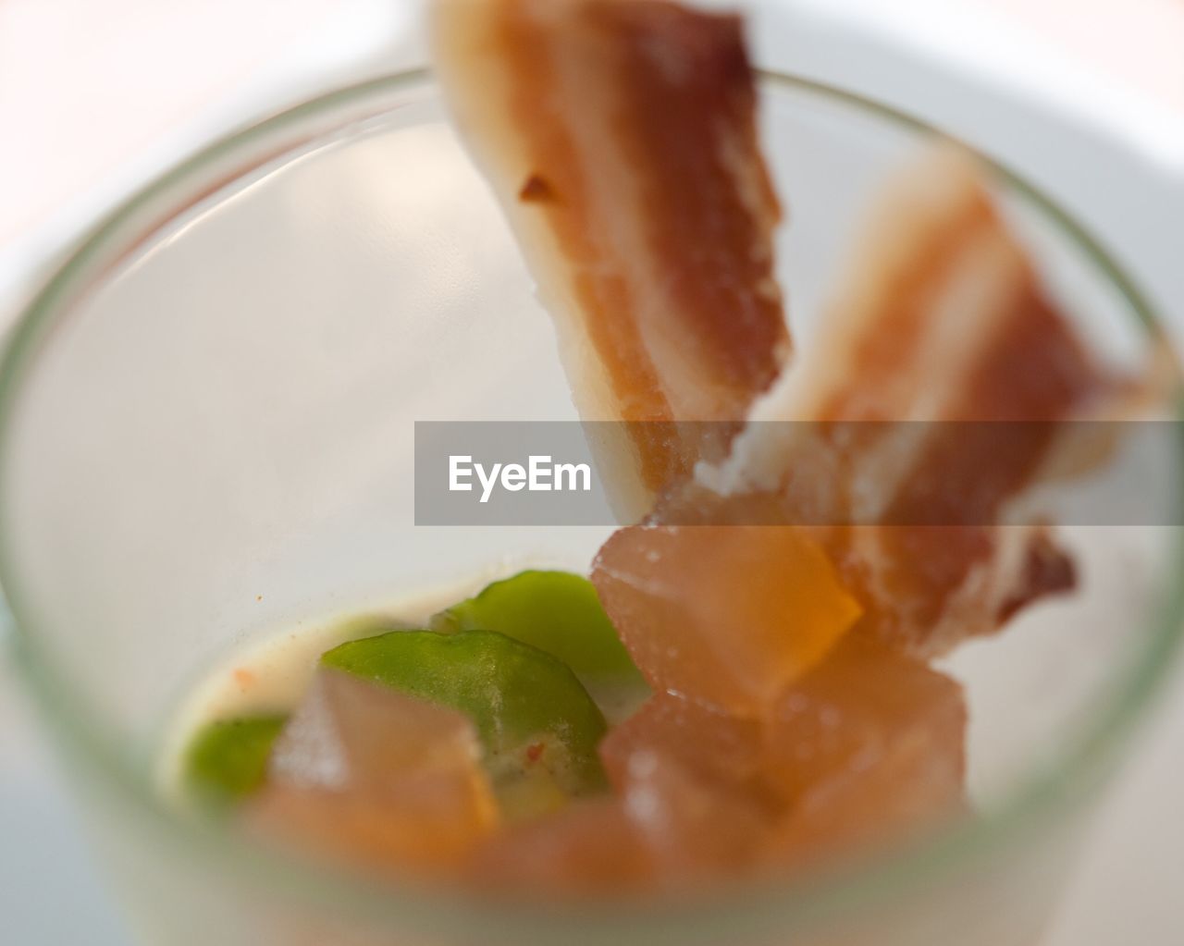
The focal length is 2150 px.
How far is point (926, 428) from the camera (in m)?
0.111
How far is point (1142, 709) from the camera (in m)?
0.096
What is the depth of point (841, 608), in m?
0.114
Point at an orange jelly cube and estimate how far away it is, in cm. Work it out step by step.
Location: (722, 608)
Opposite edges: (592, 581), (850, 625)
Size in the image = sqrt((850 - 592)^2 + (625 - 581)^2) = 262 px
Real size ≈ 1.4 cm
Depth = focal length * real size / size in the image = 2150 * 1.4 / 262 = 11.5 cm
